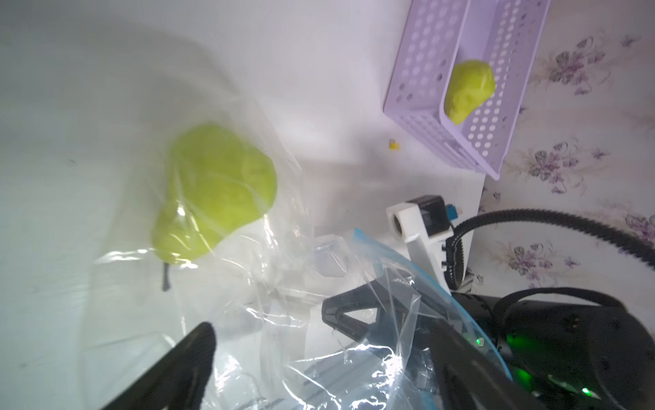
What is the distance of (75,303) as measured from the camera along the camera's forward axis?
0.503 ft

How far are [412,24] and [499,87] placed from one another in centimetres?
24.6

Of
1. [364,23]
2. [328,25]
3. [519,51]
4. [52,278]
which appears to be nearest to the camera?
[52,278]

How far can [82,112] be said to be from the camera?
0.139 m

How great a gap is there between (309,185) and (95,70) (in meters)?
0.176

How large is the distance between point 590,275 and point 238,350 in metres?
0.746

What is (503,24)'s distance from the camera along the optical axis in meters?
0.425

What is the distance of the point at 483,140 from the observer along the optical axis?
1.374 feet

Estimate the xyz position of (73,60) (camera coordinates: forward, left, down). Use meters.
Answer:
(0.133, 0.146, -0.077)

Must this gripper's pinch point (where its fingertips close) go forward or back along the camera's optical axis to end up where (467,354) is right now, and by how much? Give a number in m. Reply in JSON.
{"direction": "back", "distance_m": 0.022}

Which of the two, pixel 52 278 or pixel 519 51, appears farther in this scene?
pixel 519 51

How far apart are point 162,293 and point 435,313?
222mm

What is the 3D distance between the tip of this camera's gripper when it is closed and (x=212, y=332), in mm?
47

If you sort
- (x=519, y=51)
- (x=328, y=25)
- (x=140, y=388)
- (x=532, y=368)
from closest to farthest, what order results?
(x=140, y=388) < (x=532, y=368) < (x=328, y=25) < (x=519, y=51)

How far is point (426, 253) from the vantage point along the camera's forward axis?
0.204 metres

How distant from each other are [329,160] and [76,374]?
0.262 meters

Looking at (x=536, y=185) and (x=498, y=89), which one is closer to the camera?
(x=498, y=89)

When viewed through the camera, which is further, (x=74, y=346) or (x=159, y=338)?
(x=159, y=338)

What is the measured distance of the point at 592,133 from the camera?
1.665 ft

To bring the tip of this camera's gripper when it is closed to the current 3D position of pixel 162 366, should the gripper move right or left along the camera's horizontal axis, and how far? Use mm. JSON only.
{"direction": "left", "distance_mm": 50}

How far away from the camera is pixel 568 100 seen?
53.3cm

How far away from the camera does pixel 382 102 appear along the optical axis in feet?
0.975

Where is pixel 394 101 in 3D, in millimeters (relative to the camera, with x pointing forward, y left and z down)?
(284, -88, -116)

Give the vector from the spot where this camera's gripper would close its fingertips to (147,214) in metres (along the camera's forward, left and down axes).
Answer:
(0.073, 0.130, -0.042)

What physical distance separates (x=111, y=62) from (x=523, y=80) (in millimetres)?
547

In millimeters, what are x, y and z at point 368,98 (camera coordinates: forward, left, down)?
(281, -54, -119)

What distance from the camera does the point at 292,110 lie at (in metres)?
0.222
